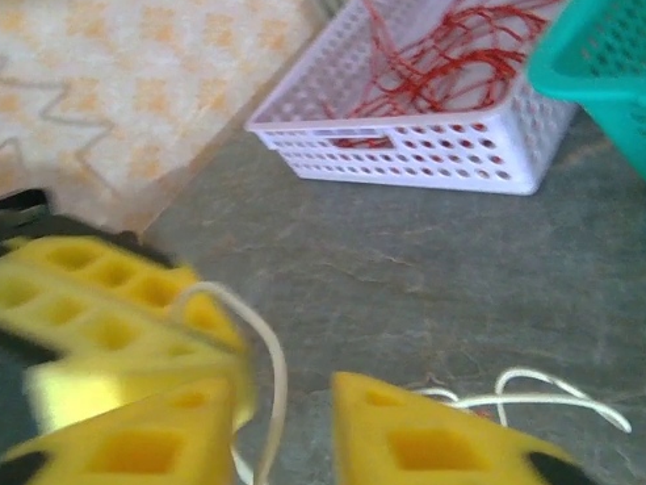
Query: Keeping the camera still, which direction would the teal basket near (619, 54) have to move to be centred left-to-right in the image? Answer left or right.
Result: Left
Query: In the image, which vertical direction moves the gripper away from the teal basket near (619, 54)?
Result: Down
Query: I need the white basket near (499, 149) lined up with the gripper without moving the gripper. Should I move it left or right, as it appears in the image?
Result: Left
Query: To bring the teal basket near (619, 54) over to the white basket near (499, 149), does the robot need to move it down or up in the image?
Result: Down
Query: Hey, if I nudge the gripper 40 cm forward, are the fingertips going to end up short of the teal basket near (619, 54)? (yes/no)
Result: No
